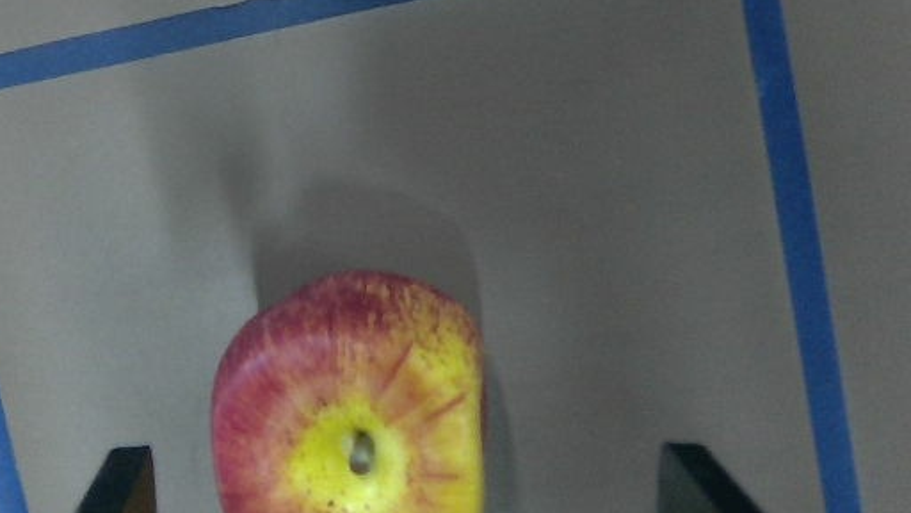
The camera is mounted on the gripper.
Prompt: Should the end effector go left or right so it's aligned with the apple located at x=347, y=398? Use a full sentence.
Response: To grasp the apple located at x=347, y=398, the jaws have to slide left.

